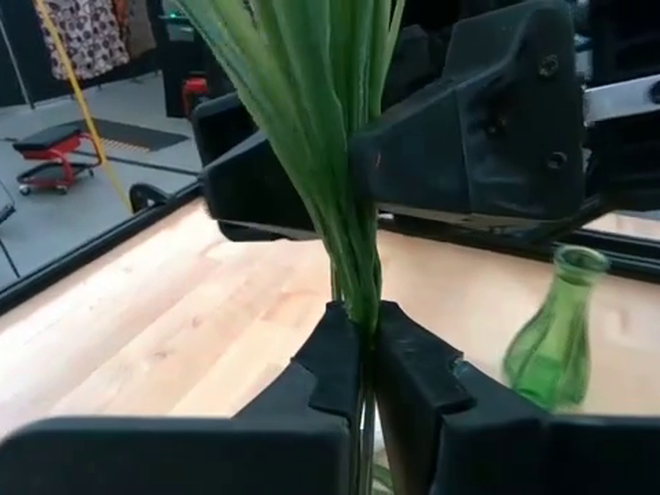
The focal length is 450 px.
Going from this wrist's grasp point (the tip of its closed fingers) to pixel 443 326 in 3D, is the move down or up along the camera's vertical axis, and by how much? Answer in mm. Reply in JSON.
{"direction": "down", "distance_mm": 60}

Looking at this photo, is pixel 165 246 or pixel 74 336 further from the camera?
pixel 165 246

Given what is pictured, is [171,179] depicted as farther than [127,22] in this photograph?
No

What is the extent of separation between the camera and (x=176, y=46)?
413.6 cm

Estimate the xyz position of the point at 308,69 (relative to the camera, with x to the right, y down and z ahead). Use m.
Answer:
(-0.004, -0.034, 0.086)

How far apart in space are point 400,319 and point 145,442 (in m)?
0.07

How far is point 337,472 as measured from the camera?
37 millimetres

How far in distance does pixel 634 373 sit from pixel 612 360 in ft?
0.06

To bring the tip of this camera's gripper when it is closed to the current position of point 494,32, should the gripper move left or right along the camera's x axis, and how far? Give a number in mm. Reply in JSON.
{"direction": "right", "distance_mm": 36}

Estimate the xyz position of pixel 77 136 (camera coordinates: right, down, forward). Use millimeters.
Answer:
(-1746, -765, 3019)

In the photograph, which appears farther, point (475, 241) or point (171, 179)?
point (171, 179)

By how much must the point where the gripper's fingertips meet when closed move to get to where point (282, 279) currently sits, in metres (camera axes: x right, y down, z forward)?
(-0.064, 0.018, 0.417)

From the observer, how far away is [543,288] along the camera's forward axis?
511mm

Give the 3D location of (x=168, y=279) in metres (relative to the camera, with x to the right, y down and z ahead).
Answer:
(-0.194, 0.039, 0.527)

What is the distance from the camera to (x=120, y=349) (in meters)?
0.42

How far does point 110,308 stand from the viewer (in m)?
0.48

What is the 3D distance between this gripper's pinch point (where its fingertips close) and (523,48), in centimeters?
8.3

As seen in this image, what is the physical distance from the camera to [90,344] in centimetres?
42.9

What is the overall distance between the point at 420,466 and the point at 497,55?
0.10m

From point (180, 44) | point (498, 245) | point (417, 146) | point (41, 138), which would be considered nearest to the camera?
point (417, 146)

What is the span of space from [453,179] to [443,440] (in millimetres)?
62

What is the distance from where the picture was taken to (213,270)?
21.46 inches

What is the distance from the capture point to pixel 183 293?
1.647 ft

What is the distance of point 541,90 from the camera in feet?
0.39

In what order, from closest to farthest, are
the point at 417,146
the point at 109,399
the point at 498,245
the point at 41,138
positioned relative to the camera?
the point at 417,146
the point at 109,399
the point at 498,245
the point at 41,138

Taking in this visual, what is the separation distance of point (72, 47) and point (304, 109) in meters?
6.55

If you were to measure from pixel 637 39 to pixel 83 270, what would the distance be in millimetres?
581
